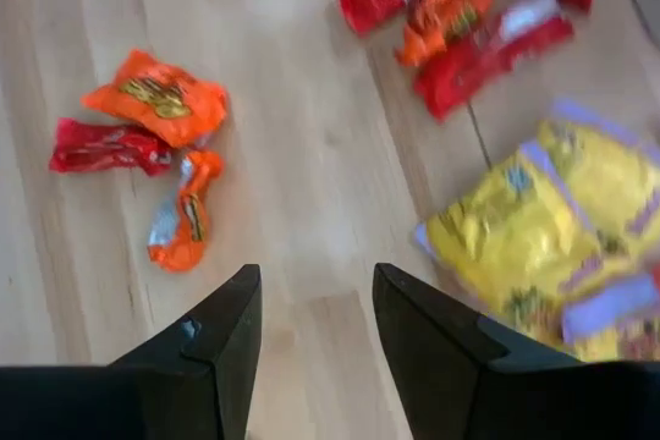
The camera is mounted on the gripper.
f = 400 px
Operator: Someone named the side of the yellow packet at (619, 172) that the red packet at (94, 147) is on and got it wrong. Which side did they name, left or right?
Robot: right
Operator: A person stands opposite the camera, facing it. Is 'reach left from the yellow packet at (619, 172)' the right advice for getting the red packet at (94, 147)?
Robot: no
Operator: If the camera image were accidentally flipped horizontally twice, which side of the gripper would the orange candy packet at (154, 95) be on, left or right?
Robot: left
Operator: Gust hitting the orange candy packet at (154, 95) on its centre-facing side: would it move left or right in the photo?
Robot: left
